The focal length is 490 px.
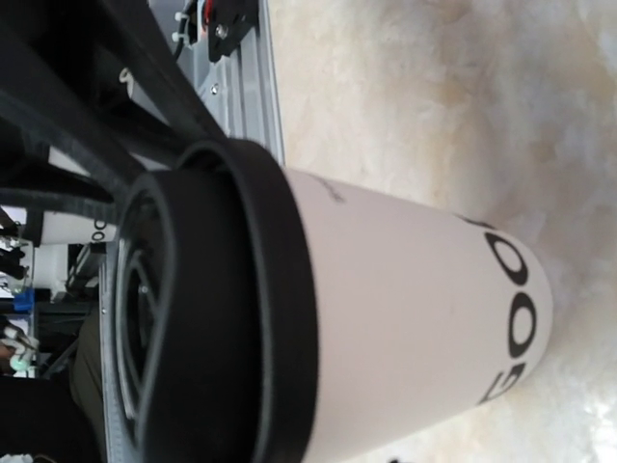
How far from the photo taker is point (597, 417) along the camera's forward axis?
0.132 meters

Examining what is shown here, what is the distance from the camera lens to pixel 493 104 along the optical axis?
17.5 centimetres

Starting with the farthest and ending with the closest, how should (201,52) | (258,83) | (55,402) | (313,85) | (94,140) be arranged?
(55,402) → (201,52) → (258,83) → (313,85) → (94,140)

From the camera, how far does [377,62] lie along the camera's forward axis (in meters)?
0.232

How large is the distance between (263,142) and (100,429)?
732 millimetres

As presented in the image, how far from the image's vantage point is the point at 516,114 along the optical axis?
0.545 feet

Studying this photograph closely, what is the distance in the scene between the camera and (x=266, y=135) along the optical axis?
32.2 cm

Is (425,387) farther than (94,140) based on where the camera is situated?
No

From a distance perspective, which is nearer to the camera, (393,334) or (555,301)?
(393,334)

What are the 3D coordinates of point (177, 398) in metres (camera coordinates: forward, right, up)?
(0.079, -0.021, -0.028)

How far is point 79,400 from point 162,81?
3.137 ft

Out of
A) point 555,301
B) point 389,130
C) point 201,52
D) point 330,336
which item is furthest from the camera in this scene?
point 201,52

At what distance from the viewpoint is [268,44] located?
33.0cm

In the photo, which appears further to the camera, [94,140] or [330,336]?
[94,140]

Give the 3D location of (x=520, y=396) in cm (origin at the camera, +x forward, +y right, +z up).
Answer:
(15.6, 7.4, -5.7)

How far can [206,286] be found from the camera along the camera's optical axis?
81 mm

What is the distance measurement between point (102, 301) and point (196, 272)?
2.346 ft

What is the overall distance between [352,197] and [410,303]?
2.6 centimetres

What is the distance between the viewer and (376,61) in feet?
0.764

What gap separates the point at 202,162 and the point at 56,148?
0.176 feet

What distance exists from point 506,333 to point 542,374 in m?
0.044

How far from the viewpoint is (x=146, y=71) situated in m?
0.148

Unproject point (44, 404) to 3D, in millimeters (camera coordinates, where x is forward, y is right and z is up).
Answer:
(866, -507, -337)
